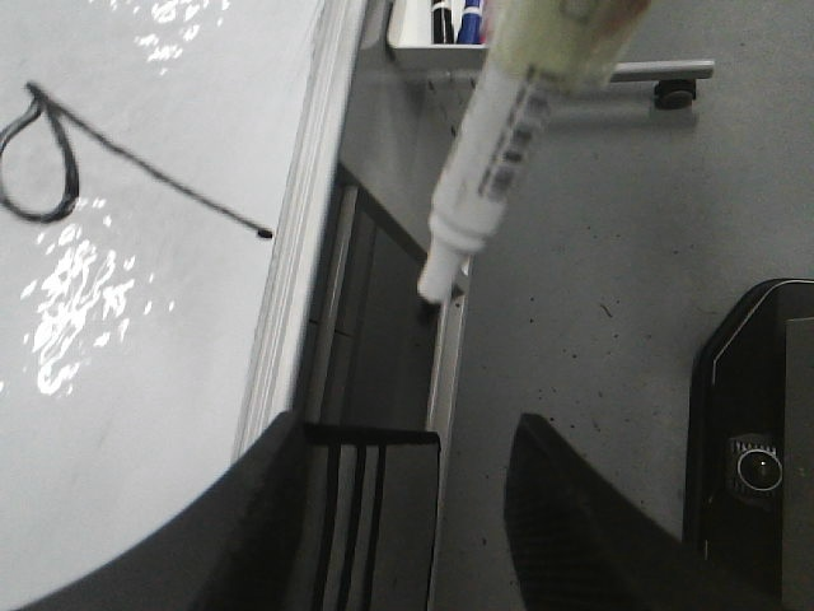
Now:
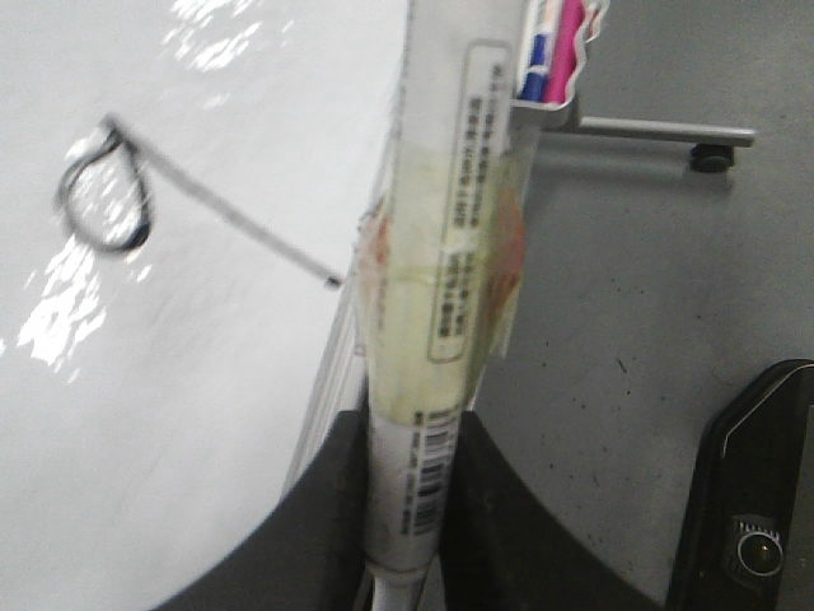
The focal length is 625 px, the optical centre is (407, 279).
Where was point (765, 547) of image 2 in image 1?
[763, 463]
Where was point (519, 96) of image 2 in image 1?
[456, 38]
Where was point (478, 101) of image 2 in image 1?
moved
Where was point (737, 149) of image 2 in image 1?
[698, 82]
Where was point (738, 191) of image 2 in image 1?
[703, 124]
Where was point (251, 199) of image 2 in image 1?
[176, 156]
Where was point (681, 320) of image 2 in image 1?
[659, 258]
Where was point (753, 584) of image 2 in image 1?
[756, 501]
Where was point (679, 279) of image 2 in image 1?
[654, 218]
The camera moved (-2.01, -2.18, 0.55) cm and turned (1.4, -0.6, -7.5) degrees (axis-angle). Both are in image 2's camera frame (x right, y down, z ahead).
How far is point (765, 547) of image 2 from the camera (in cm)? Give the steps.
In image 1: (763, 463)
Lens distortion: small
Corrected for the turn = (763, 463) rotated by (-1.4, 0.6, 7.5) degrees = (746, 527)
Shift in y = 527 - 547 = -20 px
Pixels from centre = 527 - 279 = 248 px
Depth = (focal length · move down - pixels from centre · move ahead) / shift = (625 · (-2.18) - 248 · 0.55) / (-20) = (-1362.5 - 136.4) / (-20) = -1498.9 / (-20) = 74.9 cm
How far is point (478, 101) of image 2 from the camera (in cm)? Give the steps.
In image 1: it moved, so can't triangulate
Depth by eye ≈ 8.1 cm
